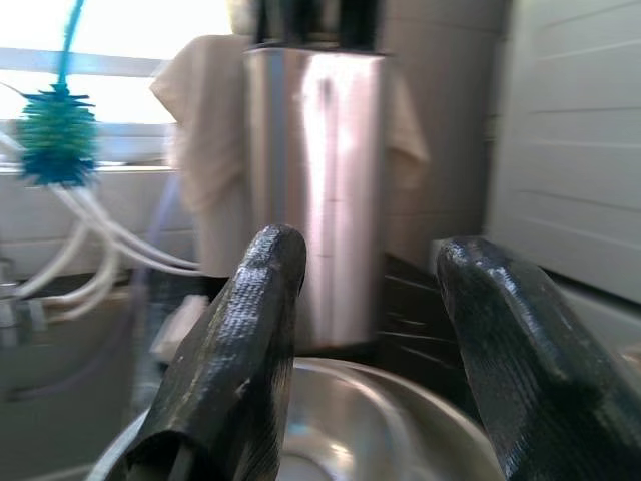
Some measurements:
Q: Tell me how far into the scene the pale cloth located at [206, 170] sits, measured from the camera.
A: 37.4cm.
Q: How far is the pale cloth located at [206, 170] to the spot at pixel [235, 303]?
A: 33.1cm.
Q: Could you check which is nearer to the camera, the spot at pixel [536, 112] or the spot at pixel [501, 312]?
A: The spot at pixel [501, 312].
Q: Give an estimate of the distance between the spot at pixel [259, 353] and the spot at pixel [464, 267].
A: 4.8cm.
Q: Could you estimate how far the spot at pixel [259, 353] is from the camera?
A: 5.8cm.
